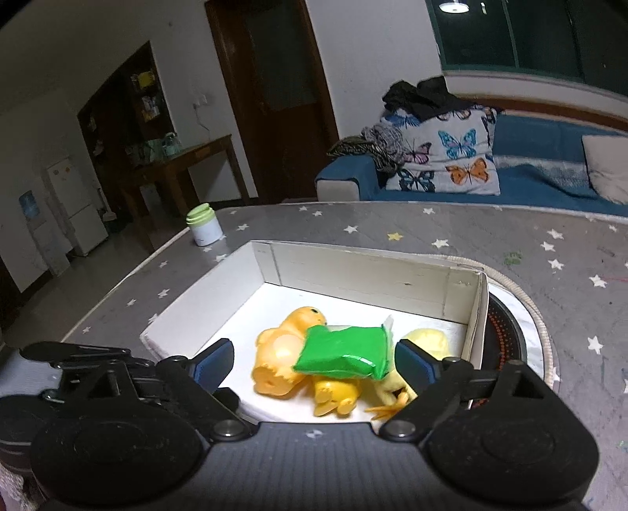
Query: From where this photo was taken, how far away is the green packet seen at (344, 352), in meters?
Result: roughly 0.20m
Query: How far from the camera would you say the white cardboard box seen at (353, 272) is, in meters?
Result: roughly 0.31m
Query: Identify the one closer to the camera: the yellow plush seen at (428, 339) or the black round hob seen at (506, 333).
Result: the yellow plush
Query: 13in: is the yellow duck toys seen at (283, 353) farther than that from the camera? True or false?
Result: false
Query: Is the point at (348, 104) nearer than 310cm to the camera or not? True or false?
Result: true
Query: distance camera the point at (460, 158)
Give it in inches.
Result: roughly 50in
